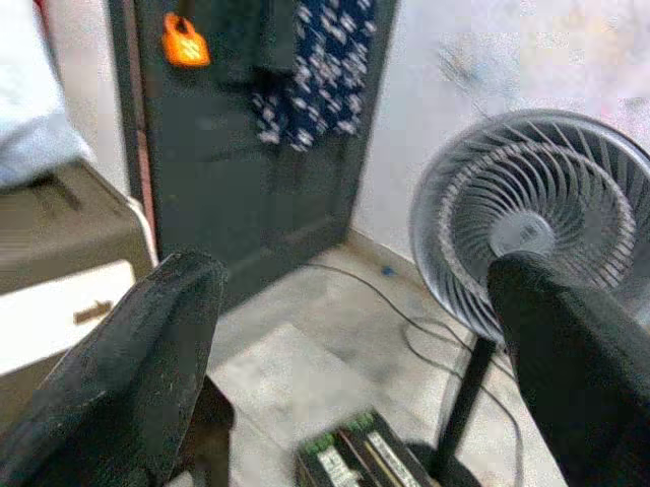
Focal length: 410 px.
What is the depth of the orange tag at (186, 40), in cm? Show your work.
Actual size ≈ 7.1 cm
Edge pixels: (161, 40), (204, 40)
Apparent size = 204 − 161 = 43 px
Distance = focal length × actual size / apparent size = 410 × 7.1 / 43 = 67.7 cm
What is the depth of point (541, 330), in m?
0.08
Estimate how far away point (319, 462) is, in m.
0.74
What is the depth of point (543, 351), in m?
0.08
